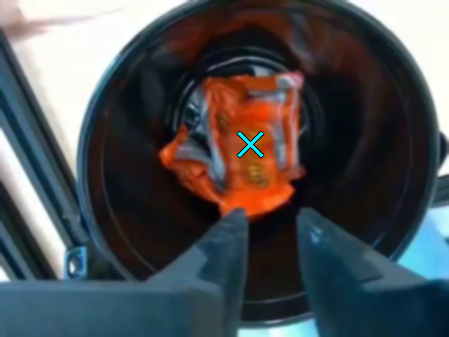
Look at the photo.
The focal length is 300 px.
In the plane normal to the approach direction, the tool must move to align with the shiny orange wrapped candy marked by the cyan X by 0.9 cm to the left and 0.5 cm up.
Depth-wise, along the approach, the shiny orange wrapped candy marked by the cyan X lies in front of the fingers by 9.0 cm.
